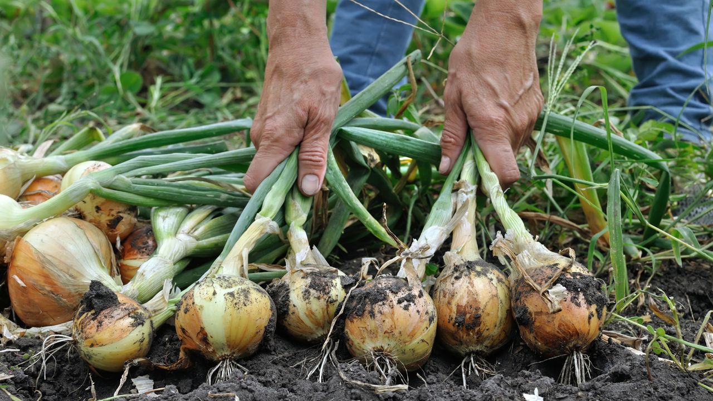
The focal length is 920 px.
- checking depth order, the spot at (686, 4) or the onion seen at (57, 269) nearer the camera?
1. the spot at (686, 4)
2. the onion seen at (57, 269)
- 2
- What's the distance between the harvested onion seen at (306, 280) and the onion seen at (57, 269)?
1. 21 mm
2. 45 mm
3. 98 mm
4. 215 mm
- 4
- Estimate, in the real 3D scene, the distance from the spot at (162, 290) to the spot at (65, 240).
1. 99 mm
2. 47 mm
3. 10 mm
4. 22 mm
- 1
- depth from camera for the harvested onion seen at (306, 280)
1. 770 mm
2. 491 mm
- 1
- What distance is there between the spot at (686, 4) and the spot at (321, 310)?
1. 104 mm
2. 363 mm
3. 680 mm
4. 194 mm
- 3
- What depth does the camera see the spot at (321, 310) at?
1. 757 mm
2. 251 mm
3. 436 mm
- 1
